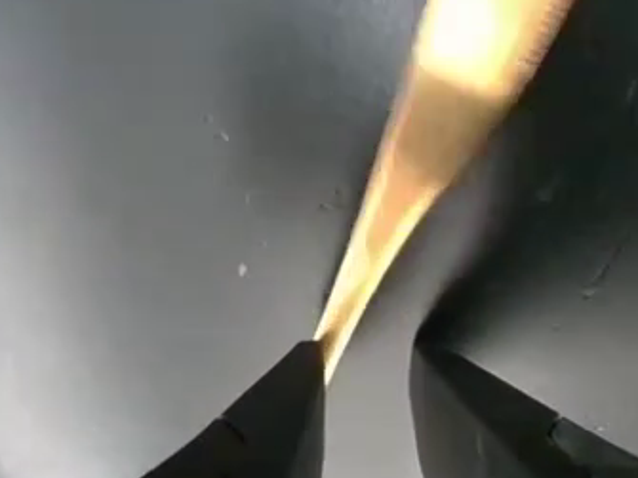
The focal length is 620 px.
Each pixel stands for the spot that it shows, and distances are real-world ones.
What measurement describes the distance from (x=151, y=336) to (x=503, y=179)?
71 mm

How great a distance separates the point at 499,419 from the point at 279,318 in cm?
4.5

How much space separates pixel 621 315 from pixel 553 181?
0.073 feet

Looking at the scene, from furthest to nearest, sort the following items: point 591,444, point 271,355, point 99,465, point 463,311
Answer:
point 99,465, point 271,355, point 463,311, point 591,444

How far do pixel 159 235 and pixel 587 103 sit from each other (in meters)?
0.068

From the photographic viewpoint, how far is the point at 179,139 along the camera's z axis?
9.4 cm

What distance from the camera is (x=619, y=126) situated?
0.244ft

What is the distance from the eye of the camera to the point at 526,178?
8.0cm

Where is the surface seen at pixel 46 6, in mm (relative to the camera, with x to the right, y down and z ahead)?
(-40, -34, 91)

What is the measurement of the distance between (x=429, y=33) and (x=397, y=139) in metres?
0.014

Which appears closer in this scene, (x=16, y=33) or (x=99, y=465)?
(x=16, y=33)

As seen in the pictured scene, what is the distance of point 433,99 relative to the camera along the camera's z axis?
7.8 centimetres

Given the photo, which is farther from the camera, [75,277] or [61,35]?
[75,277]

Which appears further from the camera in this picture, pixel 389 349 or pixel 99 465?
pixel 99 465

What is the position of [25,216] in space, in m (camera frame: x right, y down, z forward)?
(-0.053, -0.004, 0.111)

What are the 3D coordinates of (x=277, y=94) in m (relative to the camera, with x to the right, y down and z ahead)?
(-0.006, -0.020, 0.087)

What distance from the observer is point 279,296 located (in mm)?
105

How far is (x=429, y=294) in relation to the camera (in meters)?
0.092

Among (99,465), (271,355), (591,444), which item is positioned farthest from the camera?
(99,465)

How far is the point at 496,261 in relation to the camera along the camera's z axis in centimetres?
8.7

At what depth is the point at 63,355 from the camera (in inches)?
5.01

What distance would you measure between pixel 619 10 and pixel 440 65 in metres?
0.020

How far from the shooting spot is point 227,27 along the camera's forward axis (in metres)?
0.084
